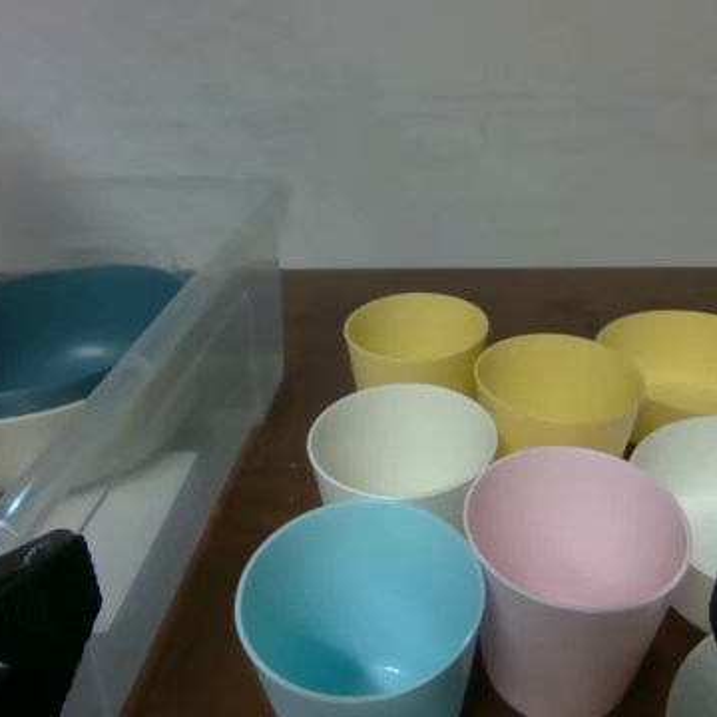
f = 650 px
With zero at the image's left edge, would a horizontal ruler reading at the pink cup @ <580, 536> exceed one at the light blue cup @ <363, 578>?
yes
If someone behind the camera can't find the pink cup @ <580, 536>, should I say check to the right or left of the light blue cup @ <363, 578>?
right
